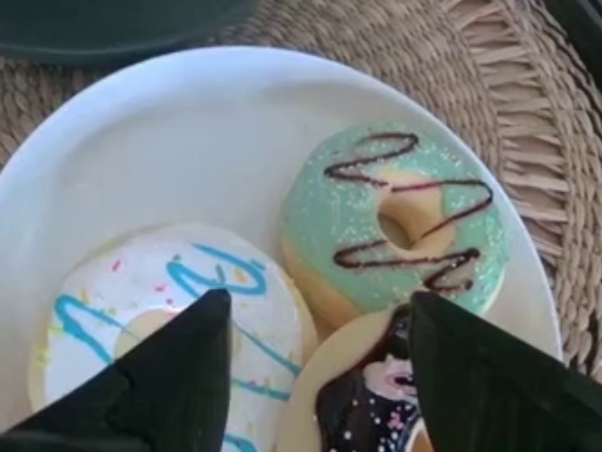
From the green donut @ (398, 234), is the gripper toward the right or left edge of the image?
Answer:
Left.
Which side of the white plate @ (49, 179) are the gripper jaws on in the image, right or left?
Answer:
Right.
